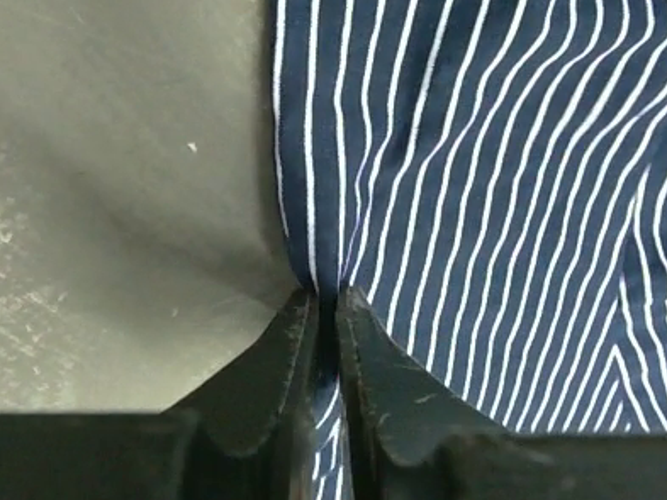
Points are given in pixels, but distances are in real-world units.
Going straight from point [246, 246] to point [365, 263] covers 28 mm.
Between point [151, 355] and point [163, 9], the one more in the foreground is point [163, 9].
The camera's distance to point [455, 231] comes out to 156 mm.
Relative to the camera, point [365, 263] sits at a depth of 150 mm.
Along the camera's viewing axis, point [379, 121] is 133 mm out.
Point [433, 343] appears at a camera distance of 170 mm.
